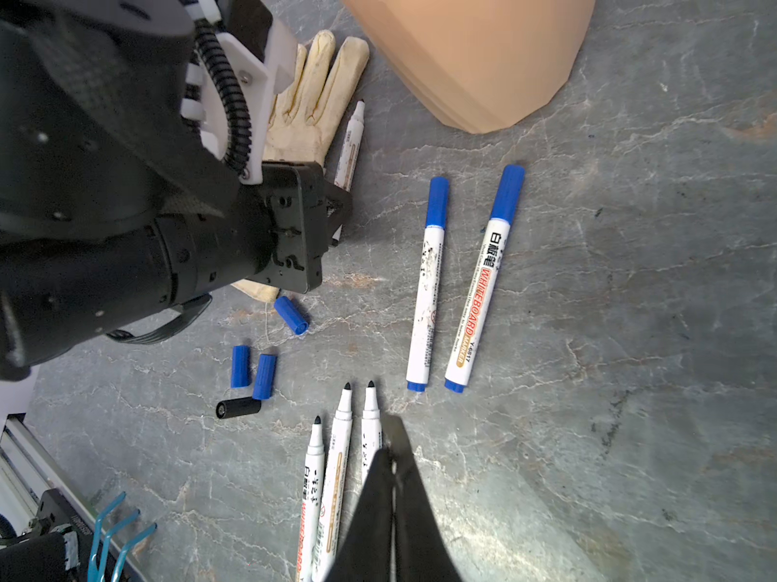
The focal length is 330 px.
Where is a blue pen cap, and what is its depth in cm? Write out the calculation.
Pixel: (514, 174)
Edge pixels: (501, 218), (516, 165)
Size in the image = √((516 - 501)² + (218 - 165)²) = 55 px
Real size ≈ 3.3 cm
Distance = focal length × real size / size in the image = 330 × 3.3 / 55 = 19.8 cm
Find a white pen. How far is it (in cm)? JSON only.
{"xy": [313, 481], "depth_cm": 23.1}
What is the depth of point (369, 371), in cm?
24.0
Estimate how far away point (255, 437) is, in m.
0.279
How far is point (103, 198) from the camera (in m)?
0.094
